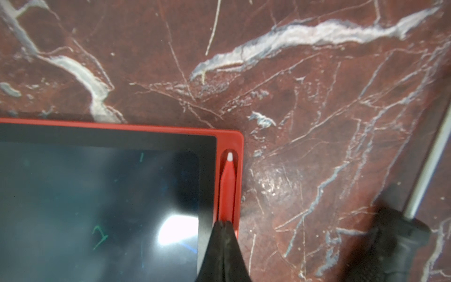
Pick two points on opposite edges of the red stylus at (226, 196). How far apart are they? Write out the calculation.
Actual span ≈ 3.8 cm
Endpoints: (225, 221), (230, 152)
Span in pixels = sqrt((230 - 225)^2 + (221 - 152)^2) = 69 px
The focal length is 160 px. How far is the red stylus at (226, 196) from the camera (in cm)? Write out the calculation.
Depth = focal length * actual span / span in pixels = 160 * 3.8 / 69 = 8.8 cm
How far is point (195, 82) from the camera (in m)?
0.085
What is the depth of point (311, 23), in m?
0.081
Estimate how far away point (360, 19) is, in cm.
8.1
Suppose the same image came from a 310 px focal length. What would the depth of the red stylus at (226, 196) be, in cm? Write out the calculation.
Depth = focal length * actual span / span in pixels = 310 * 3.8 / 69 = 17.1 cm
